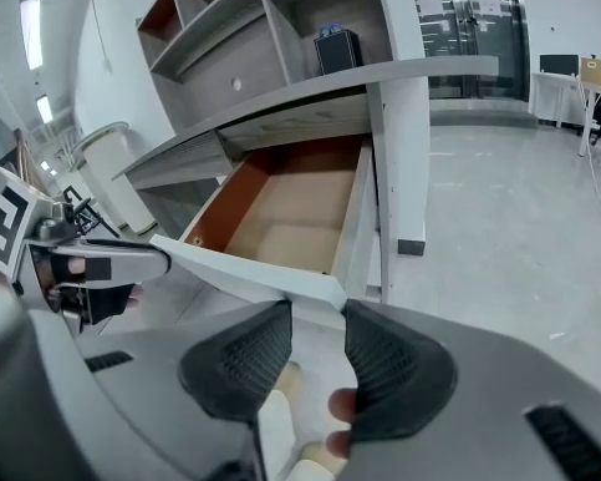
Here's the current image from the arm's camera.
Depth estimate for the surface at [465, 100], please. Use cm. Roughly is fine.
156 cm
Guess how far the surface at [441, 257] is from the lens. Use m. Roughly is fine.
0.69 m
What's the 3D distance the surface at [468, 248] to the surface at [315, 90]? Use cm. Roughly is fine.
94 cm
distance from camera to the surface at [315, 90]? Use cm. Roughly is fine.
10 cm
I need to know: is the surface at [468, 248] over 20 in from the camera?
yes
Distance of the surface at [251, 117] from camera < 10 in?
yes
